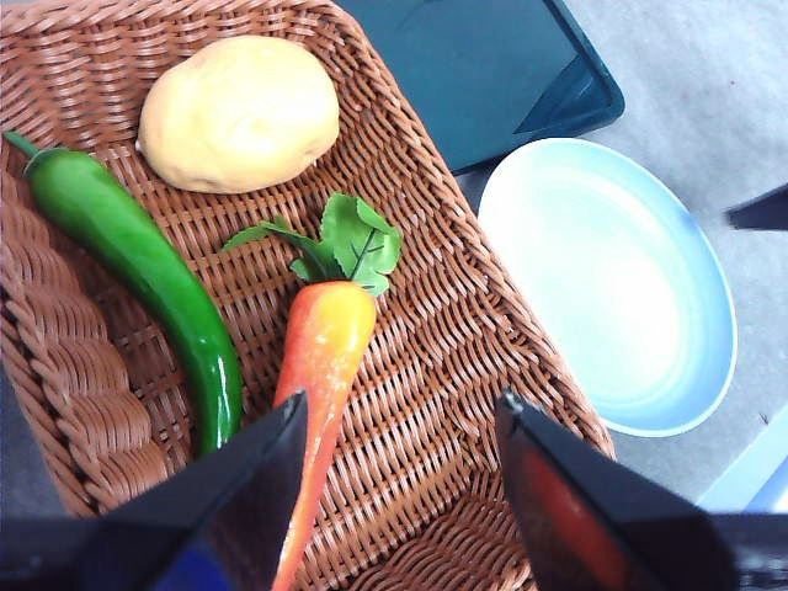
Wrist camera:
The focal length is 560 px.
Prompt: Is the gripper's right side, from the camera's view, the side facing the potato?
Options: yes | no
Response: no

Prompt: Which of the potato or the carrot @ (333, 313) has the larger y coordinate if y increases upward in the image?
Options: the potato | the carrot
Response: the potato

